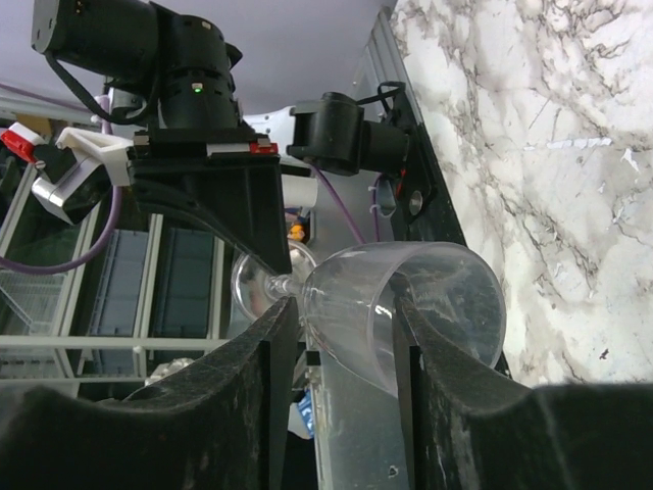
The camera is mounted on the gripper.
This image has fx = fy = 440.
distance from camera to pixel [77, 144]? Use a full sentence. The distance between the lens and pixel [77, 144] is 304 mm.
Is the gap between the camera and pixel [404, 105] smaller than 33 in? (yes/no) Yes.
